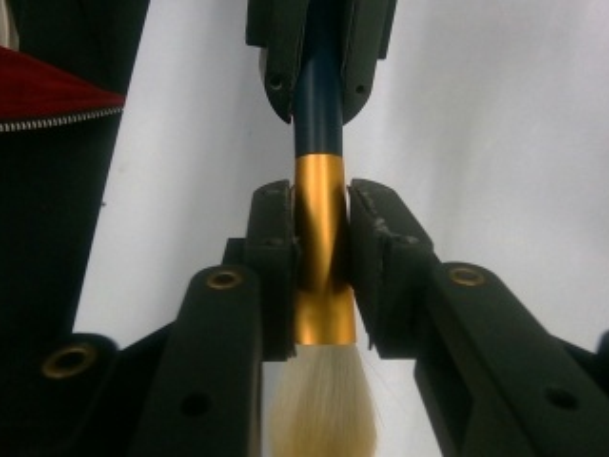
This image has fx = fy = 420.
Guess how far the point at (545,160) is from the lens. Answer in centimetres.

Roughly 18.8 cm

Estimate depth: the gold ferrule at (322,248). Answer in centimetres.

Roughly 9.7 cm

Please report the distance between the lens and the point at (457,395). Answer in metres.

Roughly 0.065 m

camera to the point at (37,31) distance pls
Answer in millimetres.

Roughly 224 mm

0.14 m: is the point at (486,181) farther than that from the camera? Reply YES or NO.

YES

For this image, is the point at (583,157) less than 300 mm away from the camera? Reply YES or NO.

YES

